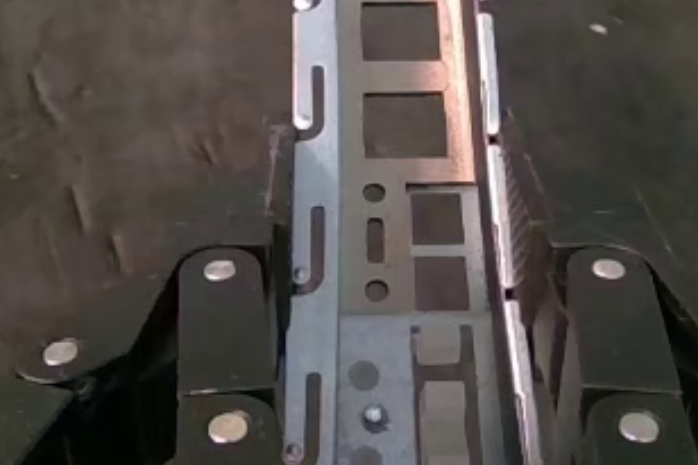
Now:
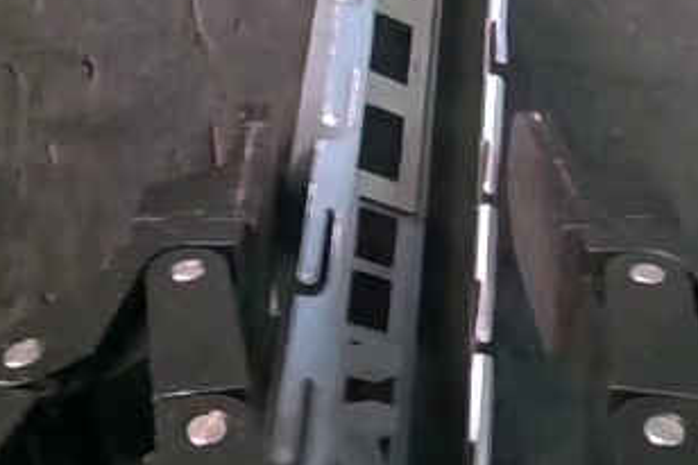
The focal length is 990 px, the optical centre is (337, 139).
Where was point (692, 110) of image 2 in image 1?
[552, 60]
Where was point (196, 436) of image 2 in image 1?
on the gripper
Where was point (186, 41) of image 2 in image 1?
[33, 119]
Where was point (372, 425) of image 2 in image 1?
hidden
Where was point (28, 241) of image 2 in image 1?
out of view
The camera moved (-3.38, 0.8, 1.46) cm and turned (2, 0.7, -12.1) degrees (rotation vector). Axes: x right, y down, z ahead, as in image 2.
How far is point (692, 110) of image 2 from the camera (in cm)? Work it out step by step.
Same point in image 1: (552, 60)
Lens distortion: small
Corrected for the turn = (552, 60) rotated by (-2, -0.7, 12.1) degrees = (547, 140)
Shift in x = 547 − 692 = -145 px
Pixels from centre = 547 − 337 = 210 px
Depth = (focal length × move right − pixels from centre × move ahead) / shift = (990 × (-3.38) − 210 × 1.46) / (-145) = (-3346.2 − 306.6) / (-145) = -3652.8 / (-145) = 25.2 cm
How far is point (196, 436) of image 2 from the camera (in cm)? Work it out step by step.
Same point in image 1: it moves with the camera, so can't triangulate
Depth by eye ≈ 9.3 cm
